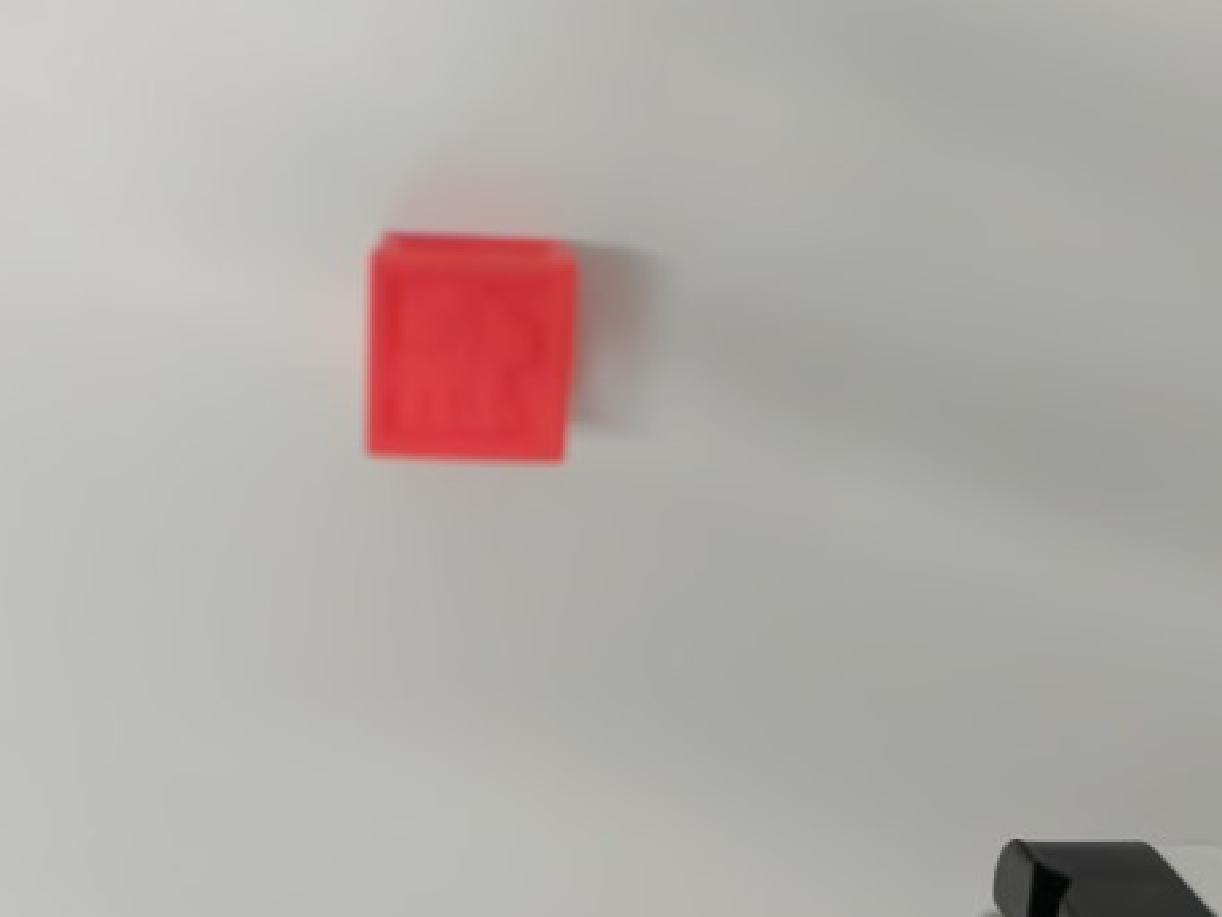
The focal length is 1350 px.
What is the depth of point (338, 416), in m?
0.41
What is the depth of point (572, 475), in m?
0.42
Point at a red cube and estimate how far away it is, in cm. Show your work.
Location: (472, 317)
Opposite edges: (373, 344), (572, 350)
Apparent span = sqrt((572 - 373)**2 + (350 - 344)**2) = 199 px
Physical span ~ 5.2 cm
Depth = focal length * physical span / apparent span = 1350 * 5.2 / 199 = 35.3 cm
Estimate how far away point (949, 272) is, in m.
0.40
